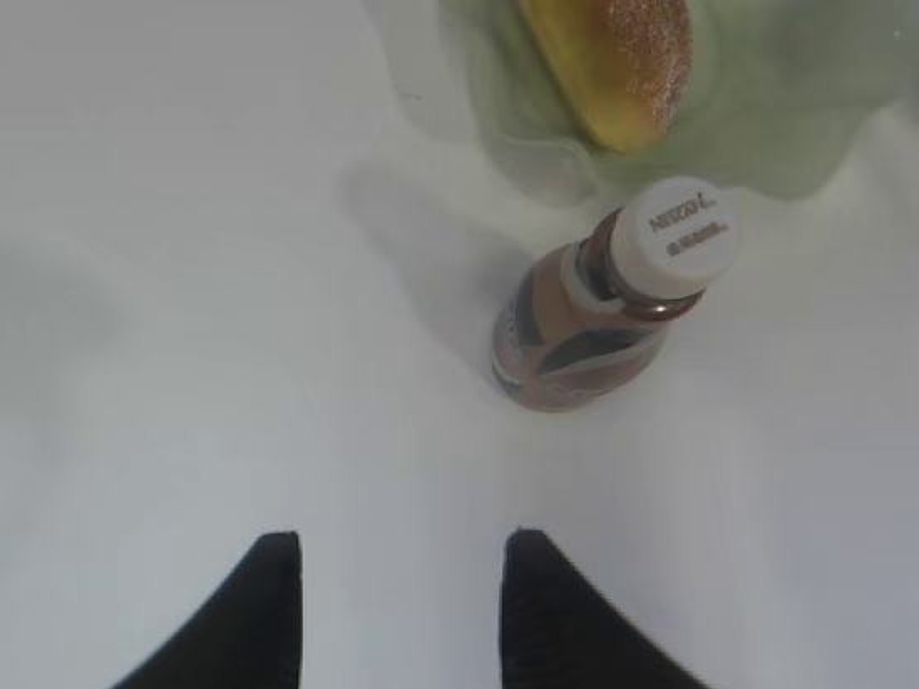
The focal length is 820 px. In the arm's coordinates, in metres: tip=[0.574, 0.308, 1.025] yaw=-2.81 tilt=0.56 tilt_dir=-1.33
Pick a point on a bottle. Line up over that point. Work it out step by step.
Bottle: at (583, 325)
Where the gripper would land: (359, 554)
Gap right in the image ≈ 0.071 m
Gap up in the image ≈ 0.078 m
Image right, in the arm's axes = (cos(yaw), sin(yaw)) = (cos(-2.81), sin(-2.81)) = (-0.946, -0.326)
Image up, in the arm's axes = (-sin(yaw), cos(yaw)) = (0.326, -0.946)
Move = gap right × image right + gap up × image up = 0.071 × (-0.946, -0.326) + 0.078 × (0.326, -0.946) = (-0.042, -0.097) m
Target = tip + move = (0.574, 0.308) + (-0.042, -0.097) = (0.532, 0.211) m
Length of the move = √((-0.042)² + (-0.097)²) = 0.106 m
Lined up before moving (within 0.02 m)? 0.106 ≥ 0.02, so no
